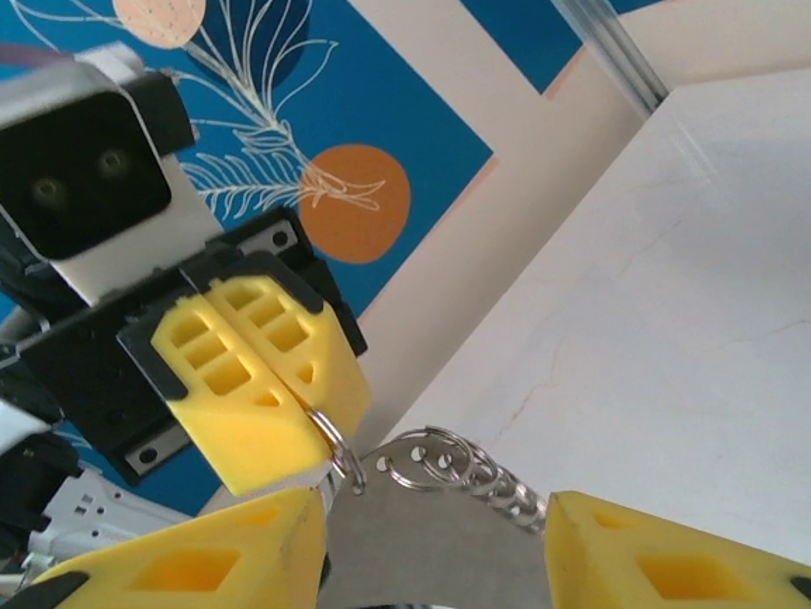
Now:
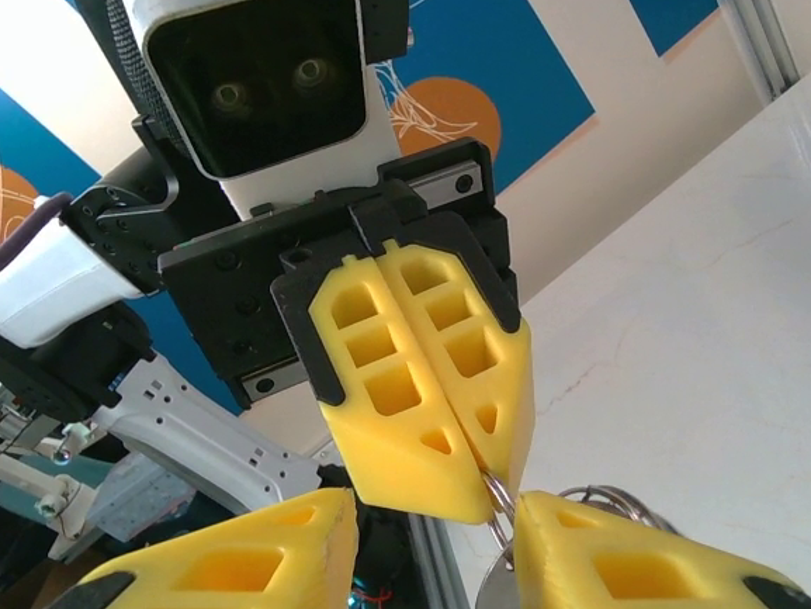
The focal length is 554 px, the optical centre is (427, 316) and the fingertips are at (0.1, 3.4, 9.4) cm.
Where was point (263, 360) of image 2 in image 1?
[139, 427]
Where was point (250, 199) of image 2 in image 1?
[96, 287]
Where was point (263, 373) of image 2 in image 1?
[144, 443]
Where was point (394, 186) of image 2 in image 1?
[215, 245]
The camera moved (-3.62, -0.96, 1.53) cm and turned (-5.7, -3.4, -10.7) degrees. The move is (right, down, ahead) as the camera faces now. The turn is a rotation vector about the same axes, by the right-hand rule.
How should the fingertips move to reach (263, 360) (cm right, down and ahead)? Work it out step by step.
Same point in image 1: (139, 427)
Lens distortion: small
With the camera's turn undone = (139, 427) rotated by (5.7, 3.4, 10.7) degrees = (172, 319)
Parallax in x = 172 − 263 = -91 px
Pixels from centre = 172 − 427 = -255 px
Depth = (focal length × move right − pixels from centre × move ahead) ÷ parallax = (554 × (-3.62) − (-255) × 1.53) ÷ (-91) = (-2005.48 − (-390.15)) ÷ (-91) = -1615.33 ÷ (-91) = 17.8 cm
Right of the camera = (x − centre x) × depth ÷ focal length = (263 − 427) × 17.8 ÷ 554 = -5.3 cm
Down from the camera = (y − centre y) × depth ÷ focal length = (360 − 316) × 17.8 ÷ 554 = 1.4 cm
Offset = (right, down, depth) − fingertips = (-5.3, 1.4, 17.8) − (0.1, 3.4, 9.4) = (-5.4, -2.0, 8.4) cm
Would closing now pinch that exact spot? no
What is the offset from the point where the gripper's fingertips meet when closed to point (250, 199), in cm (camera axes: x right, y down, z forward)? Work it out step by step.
Same point in image 1: (96, 287)
Lens distortion: small
With the camera's turn undone = (96, 287) rotated by (5.7, 3.4, 10.7) degrees = (150, 176)
Parallax in x = 150 − 250 = -100 px
Pixels from centre = 150 − 427 = -277 px
Depth = (focal length × move right − pixels from centre × move ahead) ÷ parallax = (554 × (-3.62) − (-277) × 1.53) ÷ (-100) = (-2005.48 − (-423.81)) ÷ (-100) = -1581.67 ÷ (-100) = 15.8 cm
Right of the camera = (x − centre x) × depth ÷ focal length = (250 − 427) × 15.8 ÷ 554 = -5.0 cm
Down from the camera = (y − centre y) × depth ÷ focal length = (199 − 316) × 15.8 ÷ 554 = -3.3 cm
Offset = (right, down, depth) − fingertips = (-5.0, -3.3, 15.8) − (0.1, 3.4, 9.4) = (-5.1, -6.7, 6.4) cm
Would closing now pinch that exact spot? no
